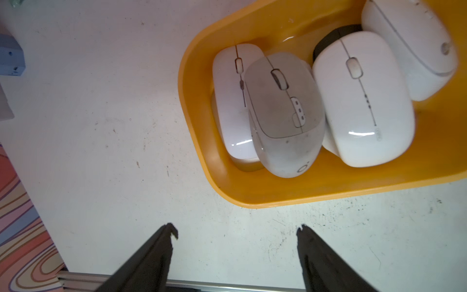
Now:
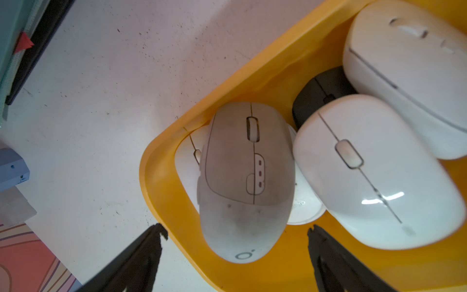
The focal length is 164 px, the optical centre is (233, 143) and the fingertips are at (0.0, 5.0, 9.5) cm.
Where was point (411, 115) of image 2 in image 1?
[399, 53]
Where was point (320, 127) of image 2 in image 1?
[338, 48]
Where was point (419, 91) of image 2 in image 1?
[407, 35]
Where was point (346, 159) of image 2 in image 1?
[352, 70]
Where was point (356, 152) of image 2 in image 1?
[360, 66]
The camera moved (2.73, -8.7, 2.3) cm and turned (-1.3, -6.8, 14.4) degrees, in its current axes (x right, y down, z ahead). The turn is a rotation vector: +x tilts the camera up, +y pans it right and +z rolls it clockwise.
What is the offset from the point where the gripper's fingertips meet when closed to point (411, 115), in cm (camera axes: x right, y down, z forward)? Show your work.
In image 1: (399, 53)
Lens distortion: small
Without the rotation = (399, 53) rotated by (1.3, 6.8, -14.4) degrees = (413, -12)
Shift in y = -12 - 115 = -127 px
Pixels from centre = -12 - 143 = -155 px
Depth = (focal length * move down - pixels from centre * move ahead) / shift = (164 * (-8.7) - (-155) * 2.3) / (-127) = (-1426.8 - (-356.5)) / (-127) = -1070.3 / (-127) = 8.4 cm
Right of the camera = (x - centre x) * depth / focal length = (411 - 233) * 8.4 / 164 = 9.1 cm
Down from the camera = (y - centre y) * depth / focal length = (115 - 143) * 8.4 / 164 = -1.4 cm
Offset = (right, down, depth) - fingertips = (9.1, -1.4, 8.4) - (0.0, 5.0, 9.5) = (9.1, -6.4, -1.1) cm
Is that point where the fingertips would close? no
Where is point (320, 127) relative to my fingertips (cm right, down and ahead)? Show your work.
In image 1: (338, 48)
Lens distortion: small
Without the rotation = (338, 48) rotated by (1.3, 6.8, -14.4) degrees = (338, 7)
Shift in y = 7 - 127 = -120 px
Pixels from centre = 7 - 143 = -136 px
Depth = (focal length * move down - pixels from centre * move ahead) / shift = (164 * (-8.7) - (-136) * 2.3) / (-120) = (-1426.8 - (-312.8)) / (-120) = -1114 / (-120) = 9.3 cm
Right of the camera = (x - centre x) * depth / focal length = (320 - 233) * 9.3 / 164 = 4.9 cm
Down from the camera = (y - centre y) * depth / focal length = (127 - 143) * 9.3 / 164 = -0.9 cm
Offset = (right, down, depth) - fingertips = (4.9, -0.9, 9.3) - (0.0, 5.0, 9.5) = (4.9, -5.9, -0.2) cm
Is that point where the fingertips would close? no
